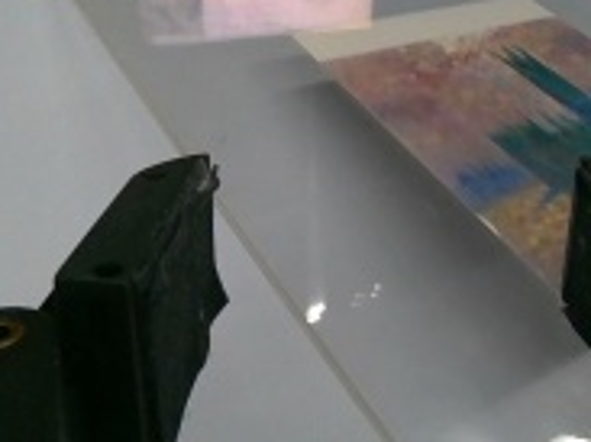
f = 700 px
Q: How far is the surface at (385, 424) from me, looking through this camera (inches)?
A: 8.3
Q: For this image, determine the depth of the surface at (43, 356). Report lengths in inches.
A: 2.7
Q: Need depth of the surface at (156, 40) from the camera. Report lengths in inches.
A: 11.7
